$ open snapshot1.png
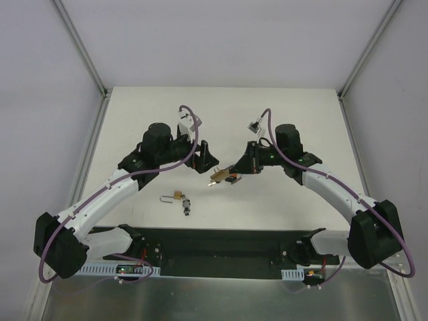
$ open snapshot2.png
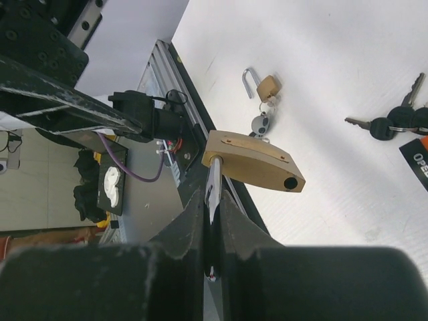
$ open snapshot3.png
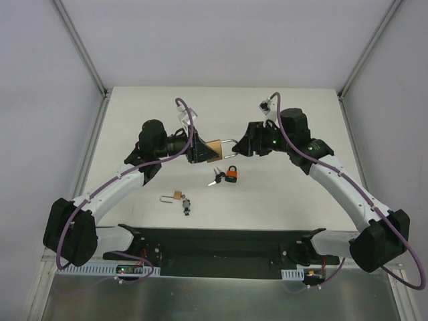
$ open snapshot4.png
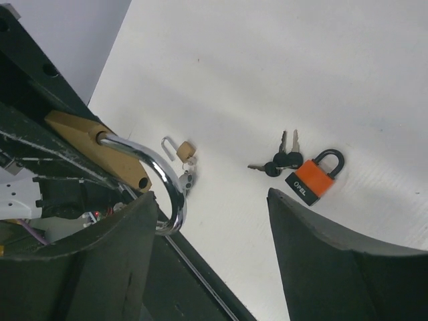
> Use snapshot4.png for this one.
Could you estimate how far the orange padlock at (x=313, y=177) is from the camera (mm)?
320 mm
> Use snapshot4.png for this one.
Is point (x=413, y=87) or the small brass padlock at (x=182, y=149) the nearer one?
Point (x=413, y=87)
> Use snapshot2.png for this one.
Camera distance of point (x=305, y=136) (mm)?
322 mm
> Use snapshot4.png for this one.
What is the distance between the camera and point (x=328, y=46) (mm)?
340 mm
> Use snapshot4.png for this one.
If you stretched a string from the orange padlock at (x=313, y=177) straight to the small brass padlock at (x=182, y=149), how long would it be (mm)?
229 mm
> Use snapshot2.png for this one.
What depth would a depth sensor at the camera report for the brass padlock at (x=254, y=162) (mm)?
159 mm
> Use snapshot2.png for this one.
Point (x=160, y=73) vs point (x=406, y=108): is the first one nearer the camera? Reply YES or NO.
NO
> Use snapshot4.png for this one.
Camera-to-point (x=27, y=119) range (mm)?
161 mm
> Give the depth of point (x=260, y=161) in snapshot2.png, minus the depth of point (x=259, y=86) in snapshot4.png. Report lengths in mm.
-237 mm
